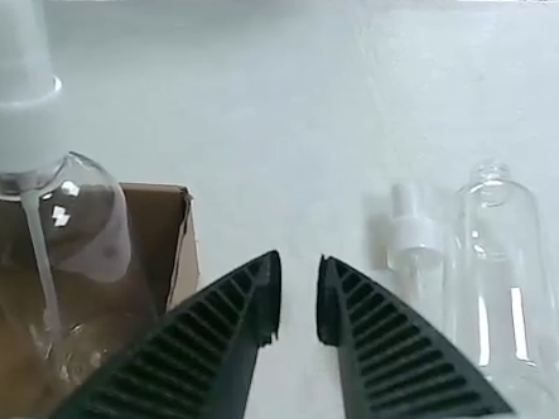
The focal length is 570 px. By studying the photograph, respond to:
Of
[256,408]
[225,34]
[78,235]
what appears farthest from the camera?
[225,34]

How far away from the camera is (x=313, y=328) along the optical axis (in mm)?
232

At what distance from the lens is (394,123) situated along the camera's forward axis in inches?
12.55

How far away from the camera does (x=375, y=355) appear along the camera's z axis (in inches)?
3.91

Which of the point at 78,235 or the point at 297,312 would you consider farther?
the point at 297,312

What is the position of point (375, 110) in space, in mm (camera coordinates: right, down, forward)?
(56, -58, 327)

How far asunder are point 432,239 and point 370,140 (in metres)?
0.08

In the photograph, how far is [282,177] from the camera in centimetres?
29.0

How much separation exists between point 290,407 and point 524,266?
0.12 m

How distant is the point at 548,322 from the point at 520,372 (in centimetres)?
2.9

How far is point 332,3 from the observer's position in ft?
1.34

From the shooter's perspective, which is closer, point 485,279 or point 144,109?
point 485,279

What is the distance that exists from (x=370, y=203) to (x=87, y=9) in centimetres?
25.1

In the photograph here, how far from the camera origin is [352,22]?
1.282 feet

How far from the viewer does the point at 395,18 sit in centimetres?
39.6

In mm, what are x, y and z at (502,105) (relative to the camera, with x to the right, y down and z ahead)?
(134, -62, 331)

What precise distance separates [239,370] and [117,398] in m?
0.03

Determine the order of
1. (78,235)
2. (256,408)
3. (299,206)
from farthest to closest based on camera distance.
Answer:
(299,206) → (256,408) → (78,235)

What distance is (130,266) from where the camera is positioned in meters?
0.17

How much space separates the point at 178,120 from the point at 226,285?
0.689 ft

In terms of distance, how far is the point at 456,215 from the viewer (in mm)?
272

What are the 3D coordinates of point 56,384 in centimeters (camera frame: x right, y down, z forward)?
(-7.6, 5.9, 20.4)

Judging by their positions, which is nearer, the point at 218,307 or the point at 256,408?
the point at 218,307
